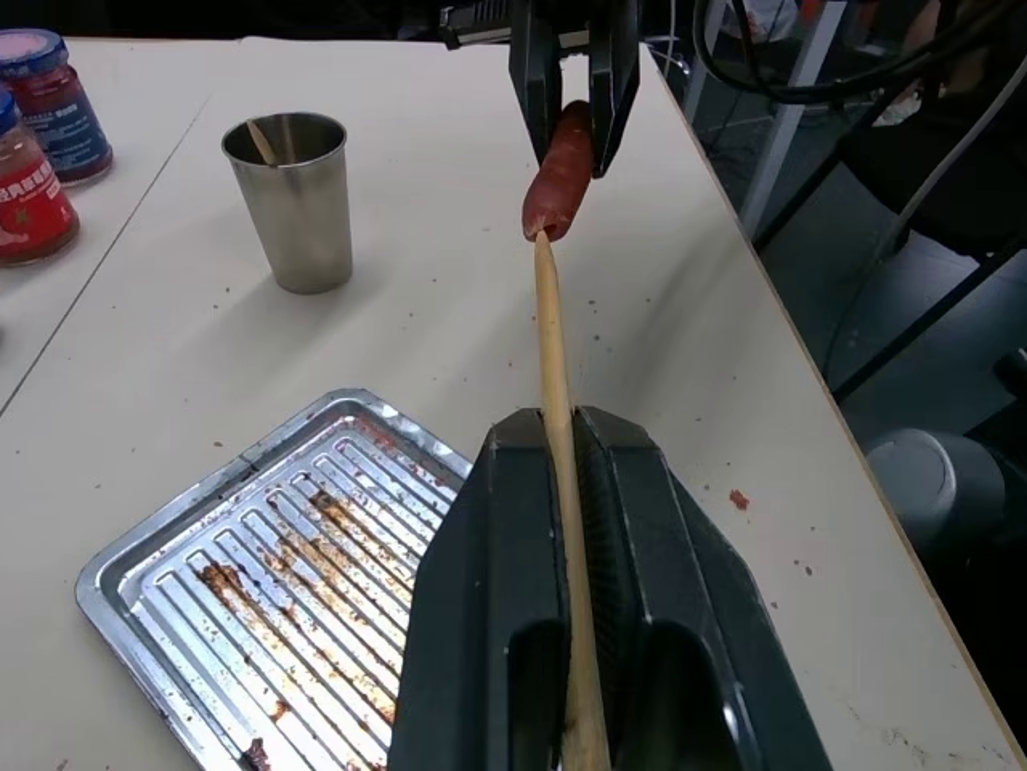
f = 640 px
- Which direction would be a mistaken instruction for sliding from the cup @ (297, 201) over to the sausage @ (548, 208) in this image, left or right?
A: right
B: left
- B
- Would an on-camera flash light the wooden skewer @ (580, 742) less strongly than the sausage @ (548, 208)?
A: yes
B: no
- B
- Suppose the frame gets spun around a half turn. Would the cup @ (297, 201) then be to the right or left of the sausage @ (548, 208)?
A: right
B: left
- A
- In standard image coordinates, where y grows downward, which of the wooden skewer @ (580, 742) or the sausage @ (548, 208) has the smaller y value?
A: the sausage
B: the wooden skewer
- A
